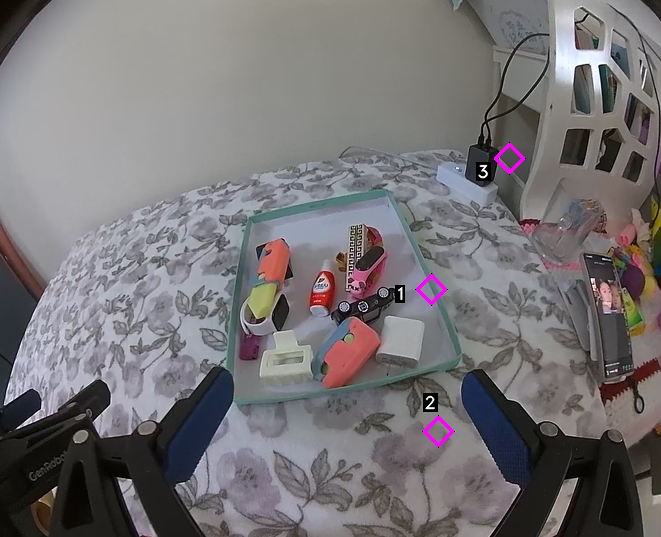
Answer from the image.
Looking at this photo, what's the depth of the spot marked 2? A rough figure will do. 20 cm or so.
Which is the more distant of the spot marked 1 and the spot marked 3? The spot marked 3 is further away.
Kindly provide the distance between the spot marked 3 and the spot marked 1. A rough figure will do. Close to 55 cm.
